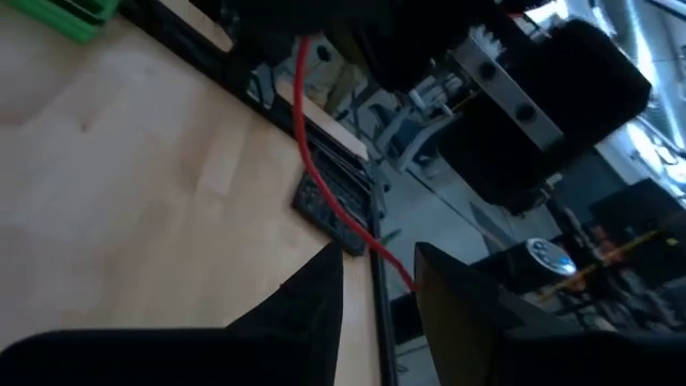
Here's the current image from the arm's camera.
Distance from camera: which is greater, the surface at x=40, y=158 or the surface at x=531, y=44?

The surface at x=40, y=158

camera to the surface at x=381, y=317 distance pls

0.585 metres

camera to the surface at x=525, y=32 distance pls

0.122 metres

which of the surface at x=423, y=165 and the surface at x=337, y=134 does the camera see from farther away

The surface at x=423, y=165

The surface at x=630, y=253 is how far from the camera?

2.042 metres

